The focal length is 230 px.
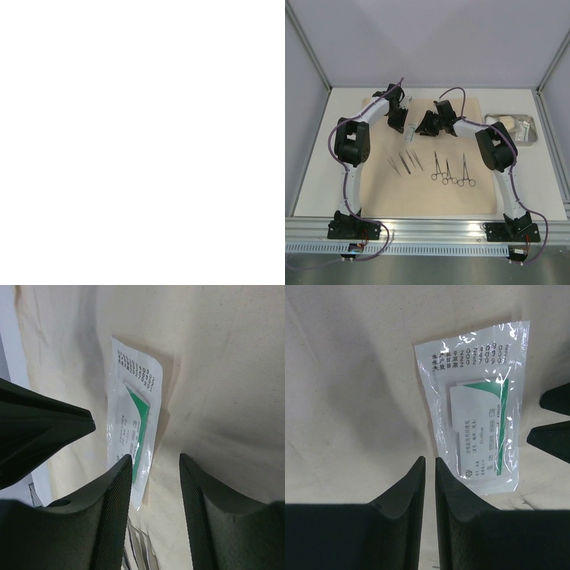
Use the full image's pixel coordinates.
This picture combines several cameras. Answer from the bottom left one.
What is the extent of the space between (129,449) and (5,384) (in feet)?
0.312

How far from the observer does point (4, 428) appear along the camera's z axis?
144 millimetres

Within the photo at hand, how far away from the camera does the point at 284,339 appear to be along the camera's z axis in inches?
3.13

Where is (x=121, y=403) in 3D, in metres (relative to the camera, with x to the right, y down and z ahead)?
(-0.015, -0.018, 0.175)

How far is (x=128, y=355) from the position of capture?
153mm

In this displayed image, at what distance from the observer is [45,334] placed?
0.866 feet

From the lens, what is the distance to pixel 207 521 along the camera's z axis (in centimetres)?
6.4

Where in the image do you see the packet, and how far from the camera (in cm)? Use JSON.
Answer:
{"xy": [134, 422], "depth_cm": 16.9}

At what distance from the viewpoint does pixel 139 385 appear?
6.06 inches

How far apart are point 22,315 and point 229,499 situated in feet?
1.159

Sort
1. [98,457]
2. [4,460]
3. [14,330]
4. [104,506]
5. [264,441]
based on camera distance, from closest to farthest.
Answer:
[104,506] < [264,441] < [4,460] < [98,457] < [14,330]

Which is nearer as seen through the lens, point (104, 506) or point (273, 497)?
point (104, 506)

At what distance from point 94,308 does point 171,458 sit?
0.405 feet

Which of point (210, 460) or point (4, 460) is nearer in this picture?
point (210, 460)

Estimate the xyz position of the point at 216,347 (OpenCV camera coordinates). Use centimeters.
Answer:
(3.4, -3.6, 10.2)

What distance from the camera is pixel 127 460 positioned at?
0.129 metres

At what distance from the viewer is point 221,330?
98mm

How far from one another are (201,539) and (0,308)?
499 mm
